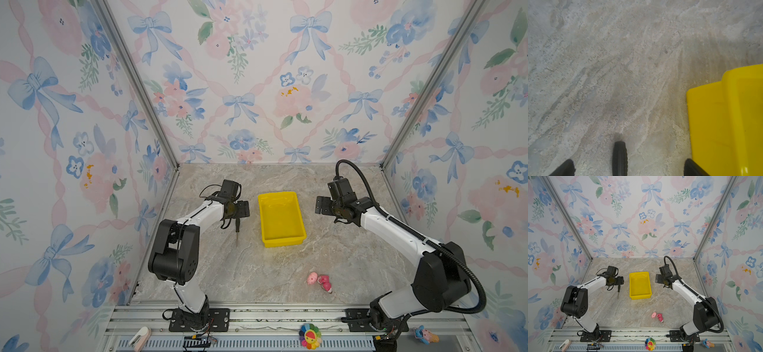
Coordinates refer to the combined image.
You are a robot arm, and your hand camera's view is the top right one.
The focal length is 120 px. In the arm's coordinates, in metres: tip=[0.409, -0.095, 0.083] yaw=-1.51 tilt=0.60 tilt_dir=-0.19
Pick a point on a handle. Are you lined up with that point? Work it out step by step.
Handle: pixel (619, 172)
Where the gripper would land if lowered vertically: (620, 144)
Gap right in the image ~ -0.001 m
Gap up in the image ~ -0.029 m
Image right, in the arm's axes = (cos(yaw), sin(yaw)) = (cos(-1.51), sin(-1.51)) = (0.061, -0.998)
Image up, in the arm's axes = (-sin(yaw), cos(yaw)) = (0.998, 0.061)
Move = gap right * image right + gap up * image up = -0.001 * (0.061, -0.998) + (-0.029) * (0.998, 0.061) = (-0.029, -0.001) m
Goal = tip + move = (0.409, -0.095) + (-0.029, -0.001) = (0.380, -0.096) m
Distance to move = sqrt((-0.029)**2 + (-0.001)**2) = 0.029 m
Lined up (within 0.02 m)? 0.029 >= 0.02, so no
